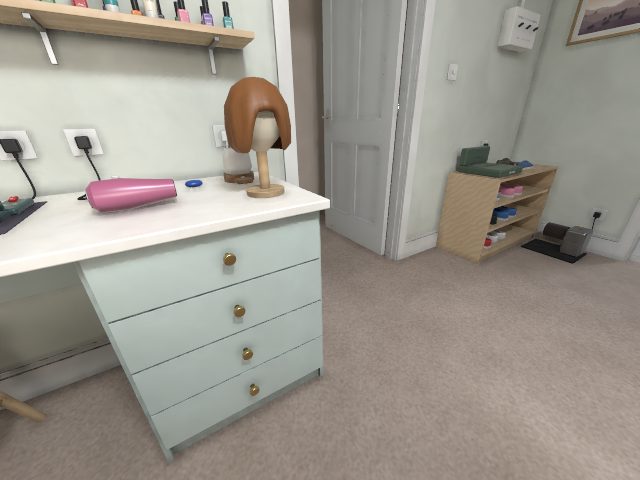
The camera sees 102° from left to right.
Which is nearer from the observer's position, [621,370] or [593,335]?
[621,370]

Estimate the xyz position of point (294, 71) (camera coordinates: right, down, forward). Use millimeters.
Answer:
(-228, -1508, 2318)

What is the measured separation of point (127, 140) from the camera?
0.933 meters

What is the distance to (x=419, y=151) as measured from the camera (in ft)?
5.670

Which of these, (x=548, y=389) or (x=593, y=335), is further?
(x=593, y=335)

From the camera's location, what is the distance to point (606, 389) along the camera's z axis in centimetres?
102.1

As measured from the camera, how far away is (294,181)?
131.2cm

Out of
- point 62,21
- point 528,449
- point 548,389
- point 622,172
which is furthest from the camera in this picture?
point 622,172

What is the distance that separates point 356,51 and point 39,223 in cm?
192.3

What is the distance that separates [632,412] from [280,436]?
1.273 metres

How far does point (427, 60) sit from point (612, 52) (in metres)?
1.378

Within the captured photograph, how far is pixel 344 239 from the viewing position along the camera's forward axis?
7.786 ft

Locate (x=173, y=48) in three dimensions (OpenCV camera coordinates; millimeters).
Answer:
(-515, -674, 911)

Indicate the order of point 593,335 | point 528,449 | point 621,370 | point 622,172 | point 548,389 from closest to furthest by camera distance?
1. point 528,449
2. point 548,389
3. point 621,370
4. point 593,335
5. point 622,172

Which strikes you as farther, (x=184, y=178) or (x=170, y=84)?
(x=184, y=178)

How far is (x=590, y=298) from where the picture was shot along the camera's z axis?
1531mm

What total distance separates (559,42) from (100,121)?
294.0 cm

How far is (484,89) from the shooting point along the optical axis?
185.4 cm

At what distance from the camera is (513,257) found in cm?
199.8

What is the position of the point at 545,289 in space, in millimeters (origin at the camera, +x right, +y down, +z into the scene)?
(1410, 310, 1620)

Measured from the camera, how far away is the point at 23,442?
89.5 cm

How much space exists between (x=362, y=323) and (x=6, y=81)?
1583mm

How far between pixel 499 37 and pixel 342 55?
105.2 centimetres
